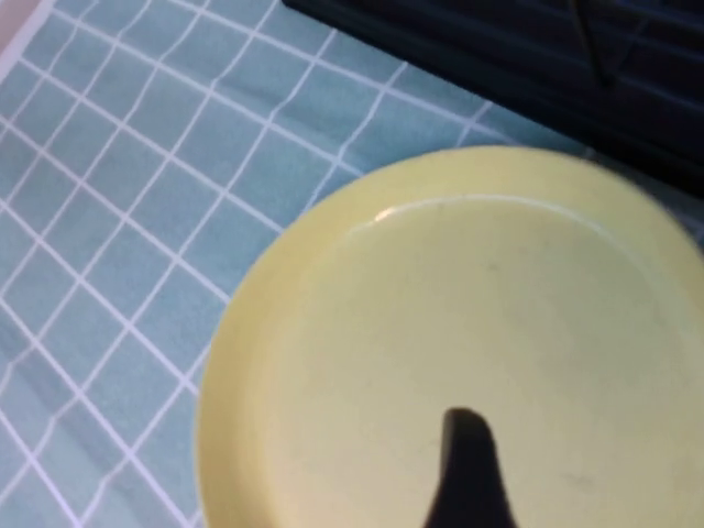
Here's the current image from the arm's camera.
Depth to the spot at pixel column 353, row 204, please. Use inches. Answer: 11.8
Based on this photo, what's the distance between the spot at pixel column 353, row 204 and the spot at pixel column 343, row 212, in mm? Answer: 6
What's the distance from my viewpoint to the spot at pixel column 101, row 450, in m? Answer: 0.345
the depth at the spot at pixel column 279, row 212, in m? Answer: 0.335
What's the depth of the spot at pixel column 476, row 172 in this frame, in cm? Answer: 27.5
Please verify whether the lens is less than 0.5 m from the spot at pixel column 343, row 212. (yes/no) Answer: yes
